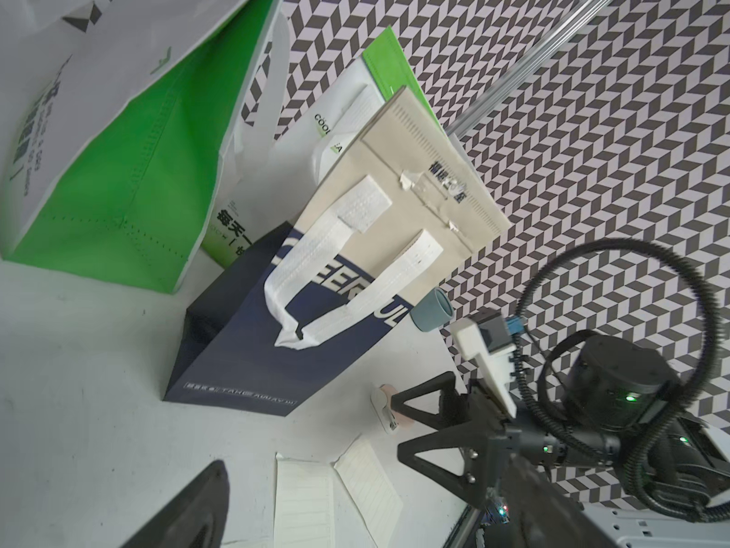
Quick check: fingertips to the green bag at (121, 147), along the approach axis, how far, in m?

0.153m

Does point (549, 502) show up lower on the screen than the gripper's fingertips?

yes

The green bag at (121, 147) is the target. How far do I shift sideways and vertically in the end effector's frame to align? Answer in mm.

149mm to the left / 78mm up

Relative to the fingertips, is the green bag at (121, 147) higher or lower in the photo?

higher

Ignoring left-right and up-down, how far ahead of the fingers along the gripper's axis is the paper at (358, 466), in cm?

18.3cm

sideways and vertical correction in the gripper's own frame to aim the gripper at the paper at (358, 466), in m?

0.006m to the right / 0.255m down

